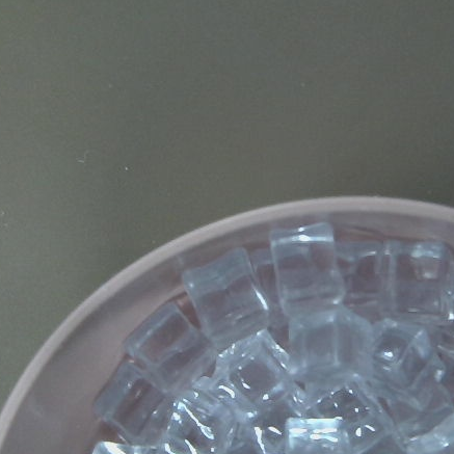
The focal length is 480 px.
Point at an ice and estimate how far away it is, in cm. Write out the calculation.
Position in the image: (227, 297)
Edges: (212, 262), (243, 337)
Span in the image = √((243 - 212)² + (337 - 262)²) = 81 px
Real span ≈ 2.9 cm
Distance = focal length · real span / span in the image = 480 · 2.9 / 81 = 17.2 cm
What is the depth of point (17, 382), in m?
0.22
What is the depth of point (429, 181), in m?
0.21
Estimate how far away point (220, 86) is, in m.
0.21
